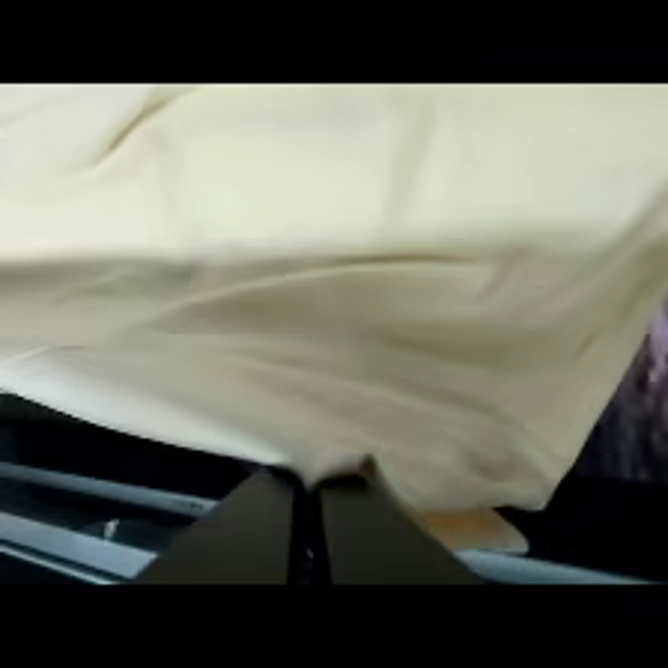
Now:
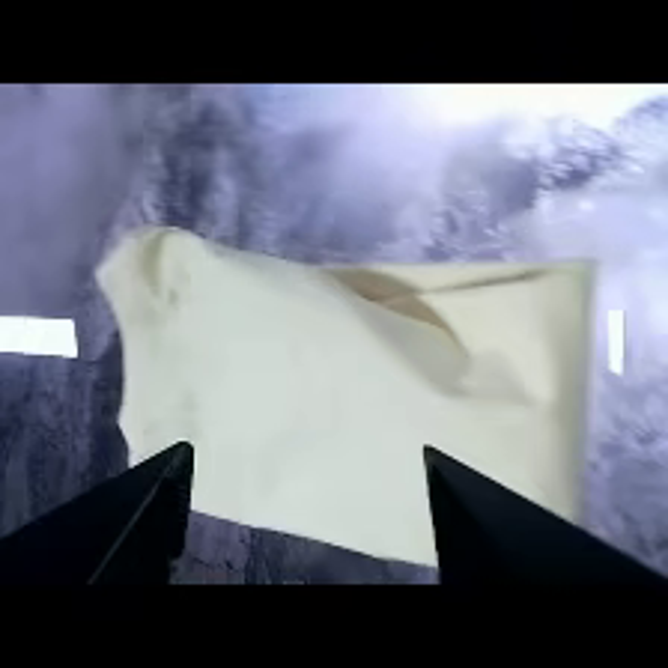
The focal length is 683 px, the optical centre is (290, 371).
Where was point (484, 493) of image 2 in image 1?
on the gripper
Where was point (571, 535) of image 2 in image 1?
on the gripper
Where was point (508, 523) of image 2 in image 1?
on the gripper
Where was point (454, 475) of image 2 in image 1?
on the gripper
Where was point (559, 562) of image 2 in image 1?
on the gripper
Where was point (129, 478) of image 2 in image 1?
on the gripper
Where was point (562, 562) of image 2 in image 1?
on the gripper
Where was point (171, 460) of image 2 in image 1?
on the gripper
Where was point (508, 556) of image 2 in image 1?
on the gripper
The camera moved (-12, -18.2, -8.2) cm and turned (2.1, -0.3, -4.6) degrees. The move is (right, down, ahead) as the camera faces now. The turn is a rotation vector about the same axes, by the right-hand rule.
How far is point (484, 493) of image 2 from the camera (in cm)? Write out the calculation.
Match in image 1: it moves with the camera, so can't triangulate
Depth by eye ≈ 13.3 cm
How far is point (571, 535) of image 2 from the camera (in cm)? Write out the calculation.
Match in image 1: it moves with the camera, so can't triangulate
Depth by eye ≈ 11.4 cm
